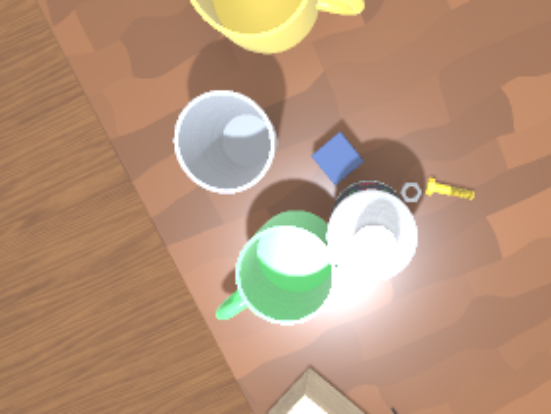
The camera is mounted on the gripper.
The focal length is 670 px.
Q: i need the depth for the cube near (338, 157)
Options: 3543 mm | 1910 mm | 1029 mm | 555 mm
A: 555 mm
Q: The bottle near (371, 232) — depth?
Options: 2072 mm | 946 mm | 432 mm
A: 432 mm
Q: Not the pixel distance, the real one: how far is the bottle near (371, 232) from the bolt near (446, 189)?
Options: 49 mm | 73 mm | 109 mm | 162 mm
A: 162 mm
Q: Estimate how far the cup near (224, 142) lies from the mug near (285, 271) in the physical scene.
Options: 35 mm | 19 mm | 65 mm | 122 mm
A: 122 mm
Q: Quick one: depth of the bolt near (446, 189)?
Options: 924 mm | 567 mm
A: 567 mm
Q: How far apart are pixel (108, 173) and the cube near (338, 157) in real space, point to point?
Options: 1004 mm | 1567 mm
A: 1004 mm
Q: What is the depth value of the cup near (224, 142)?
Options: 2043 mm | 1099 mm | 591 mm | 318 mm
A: 591 mm
